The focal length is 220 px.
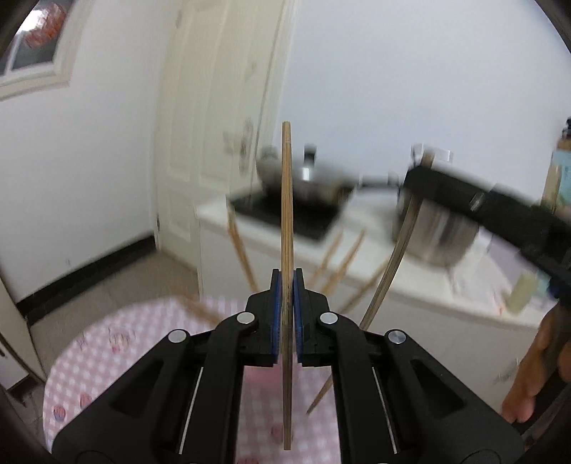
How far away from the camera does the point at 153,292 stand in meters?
1.157

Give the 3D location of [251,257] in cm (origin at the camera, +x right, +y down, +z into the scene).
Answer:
(-8.6, 8.9, 52.3)

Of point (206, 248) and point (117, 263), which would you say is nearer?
point (206, 248)

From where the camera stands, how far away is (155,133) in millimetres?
1242

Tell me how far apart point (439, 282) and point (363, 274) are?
21.4 cm

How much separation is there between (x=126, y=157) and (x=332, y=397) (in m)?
1.612

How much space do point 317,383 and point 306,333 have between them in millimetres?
274

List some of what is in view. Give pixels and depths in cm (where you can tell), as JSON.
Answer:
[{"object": "darker chopstick", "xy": [393, 268]}, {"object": "pink checked table", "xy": [117, 342], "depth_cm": 23.2}, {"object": "light wooden chopstick", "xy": [286, 200]}]

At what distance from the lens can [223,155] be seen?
1063mm

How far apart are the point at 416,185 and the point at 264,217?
1.510 ft

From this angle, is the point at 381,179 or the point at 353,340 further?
the point at 381,179

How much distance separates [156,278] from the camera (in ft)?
4.157

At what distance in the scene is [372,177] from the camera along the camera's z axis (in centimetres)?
80.6

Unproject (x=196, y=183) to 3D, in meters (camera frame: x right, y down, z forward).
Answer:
(-0.533, -0.217, 1.204)

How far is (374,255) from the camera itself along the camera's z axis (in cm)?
51.6

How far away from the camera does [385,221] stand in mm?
768

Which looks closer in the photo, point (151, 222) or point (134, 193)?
point (134, 193)

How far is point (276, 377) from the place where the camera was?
22.0 centimetres
